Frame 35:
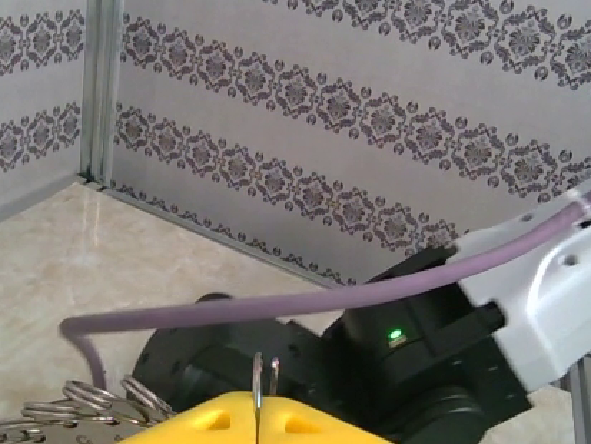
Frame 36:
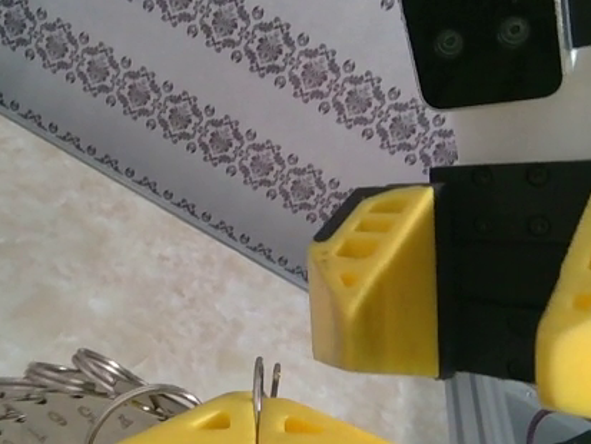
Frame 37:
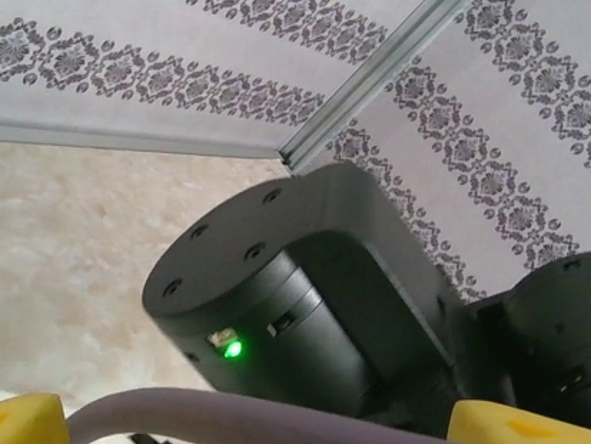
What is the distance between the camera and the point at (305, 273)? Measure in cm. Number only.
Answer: 13.5
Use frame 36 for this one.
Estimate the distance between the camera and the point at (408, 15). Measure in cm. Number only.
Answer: 16.9
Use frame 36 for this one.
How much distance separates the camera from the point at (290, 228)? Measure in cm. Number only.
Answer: 74.4
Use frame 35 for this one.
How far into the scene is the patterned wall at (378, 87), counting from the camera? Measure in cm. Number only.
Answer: 69.5
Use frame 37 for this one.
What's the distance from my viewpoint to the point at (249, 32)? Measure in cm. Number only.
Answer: 65.0
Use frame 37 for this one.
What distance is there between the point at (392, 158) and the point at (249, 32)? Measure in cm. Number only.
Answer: 31.6
